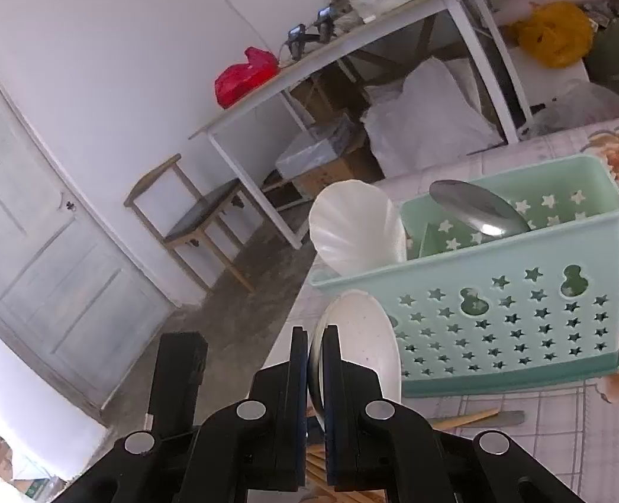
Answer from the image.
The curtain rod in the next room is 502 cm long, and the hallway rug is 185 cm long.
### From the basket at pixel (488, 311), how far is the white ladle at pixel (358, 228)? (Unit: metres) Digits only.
0.11

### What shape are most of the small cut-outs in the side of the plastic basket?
Stars

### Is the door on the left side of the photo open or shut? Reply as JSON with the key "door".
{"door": "shut"}

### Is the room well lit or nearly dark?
Well lit

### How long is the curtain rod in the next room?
502 cm

